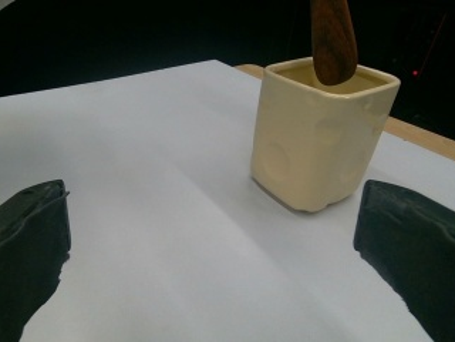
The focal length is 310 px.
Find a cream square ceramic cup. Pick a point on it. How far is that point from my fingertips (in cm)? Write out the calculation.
Where the fingertips would meet: at (210, 188), depth ≈ 11.2 cm
Cream square ceramic cup: at (319, 121), depth ≈ 21.5 cm
Forward = object depth - fingertip depth = 21.5 - 11.2 = 10.3 cm
Right of the fingertips ≈ 8.4 cm
Down from the fingertips ≈ -4.1 cm
Distance = sqrt(forward^2 + right^2 + down^2) = sqrt(10.3^2 + 8.4^2 + (-4.1)^2) = 13.9 cm
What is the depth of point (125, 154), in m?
0.349
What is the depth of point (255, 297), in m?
0.205
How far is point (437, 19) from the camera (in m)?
1.567
